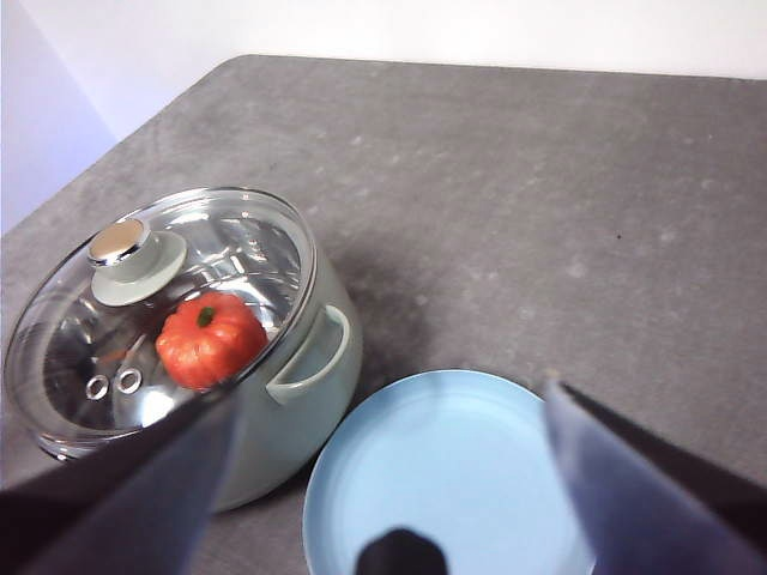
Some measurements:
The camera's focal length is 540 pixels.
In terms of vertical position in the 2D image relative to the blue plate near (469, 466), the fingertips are further up.
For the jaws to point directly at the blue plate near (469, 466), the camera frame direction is down.
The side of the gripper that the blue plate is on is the right.
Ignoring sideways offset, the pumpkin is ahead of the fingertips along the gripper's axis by 24.9 centimeters.
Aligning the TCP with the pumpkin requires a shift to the left.
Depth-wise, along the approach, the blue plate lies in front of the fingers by 21.0 centimeters.
